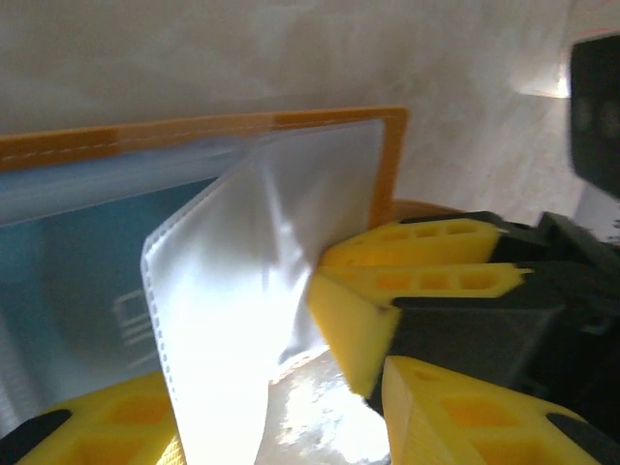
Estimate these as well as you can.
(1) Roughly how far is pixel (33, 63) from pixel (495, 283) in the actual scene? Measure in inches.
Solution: ~4.6 inches
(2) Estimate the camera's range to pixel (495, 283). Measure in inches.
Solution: Maybe 4.1 inches.
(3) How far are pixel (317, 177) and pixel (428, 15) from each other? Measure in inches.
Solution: I get 3.2 inches.
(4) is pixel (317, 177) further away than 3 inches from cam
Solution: Yep
